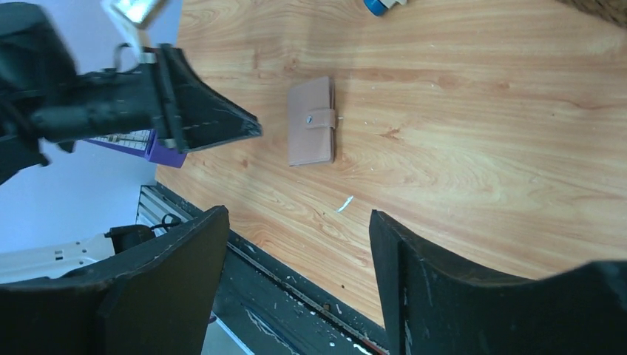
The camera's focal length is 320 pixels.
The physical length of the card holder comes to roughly 4.1 inches.
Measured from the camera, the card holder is 15.8 inches away.
